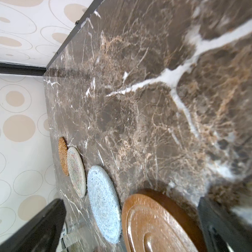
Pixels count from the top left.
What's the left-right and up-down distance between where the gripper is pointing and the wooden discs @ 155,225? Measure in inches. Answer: 0.8 in right / 1.5 in down.
